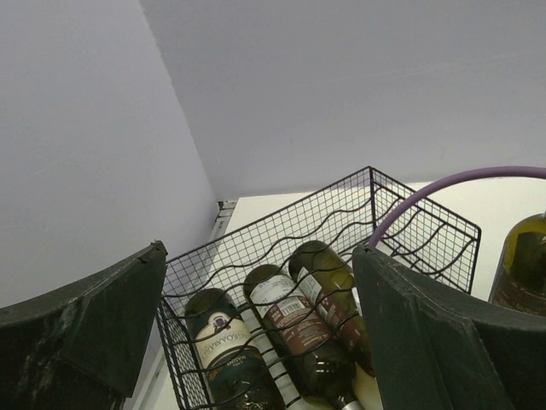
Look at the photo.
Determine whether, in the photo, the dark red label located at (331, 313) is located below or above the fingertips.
below
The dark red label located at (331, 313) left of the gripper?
no
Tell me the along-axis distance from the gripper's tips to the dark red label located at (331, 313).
86 millimeters
